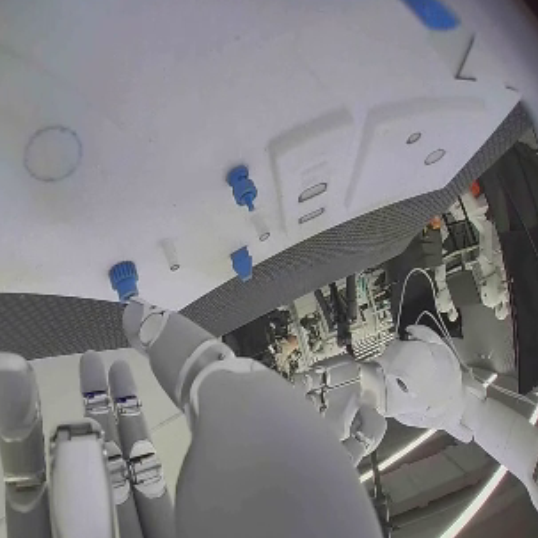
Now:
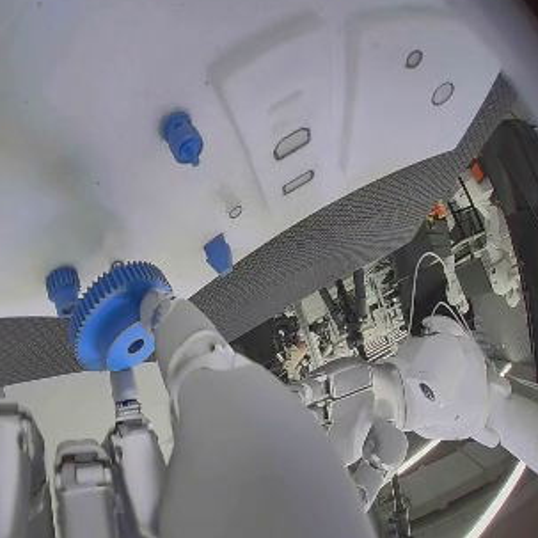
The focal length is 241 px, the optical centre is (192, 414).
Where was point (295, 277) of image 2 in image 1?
[295, 280]
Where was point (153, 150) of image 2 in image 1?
[219, 188]
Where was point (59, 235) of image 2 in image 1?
[134, 237]
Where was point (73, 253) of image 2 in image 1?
[137, 252]
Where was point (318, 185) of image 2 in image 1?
[326, 217]
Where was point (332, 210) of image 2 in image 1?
[334, 231]
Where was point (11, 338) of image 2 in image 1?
[59, 315]
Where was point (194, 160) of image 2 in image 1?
[249, 204]
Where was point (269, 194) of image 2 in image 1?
[288, 223]
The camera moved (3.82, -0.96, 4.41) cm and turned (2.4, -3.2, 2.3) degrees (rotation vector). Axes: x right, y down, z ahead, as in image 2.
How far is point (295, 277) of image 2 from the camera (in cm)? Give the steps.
Match in image 1: (295, 280)
Lens distortion: too large to triangulate
Depth ~ 37.5 cm
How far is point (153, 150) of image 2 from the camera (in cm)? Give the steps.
Match in image 1: (219, 188)
Lens distortion: too large to triangulate
Depth ~ 8.8 cm
